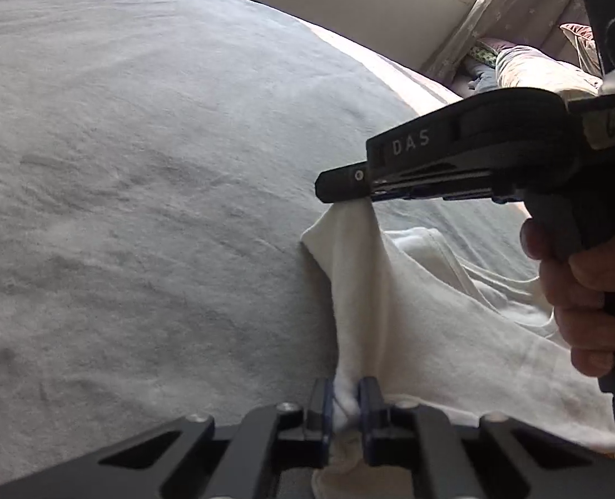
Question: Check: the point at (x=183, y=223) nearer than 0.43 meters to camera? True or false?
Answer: True

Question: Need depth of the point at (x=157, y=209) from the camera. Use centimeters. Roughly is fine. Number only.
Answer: 23

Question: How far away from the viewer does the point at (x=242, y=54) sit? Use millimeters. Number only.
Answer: 568

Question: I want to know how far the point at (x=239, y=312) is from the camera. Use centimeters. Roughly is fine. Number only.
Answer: 19

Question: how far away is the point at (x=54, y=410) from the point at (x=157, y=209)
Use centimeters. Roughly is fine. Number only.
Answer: 13

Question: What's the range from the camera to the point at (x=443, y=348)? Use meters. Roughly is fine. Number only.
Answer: 0.21

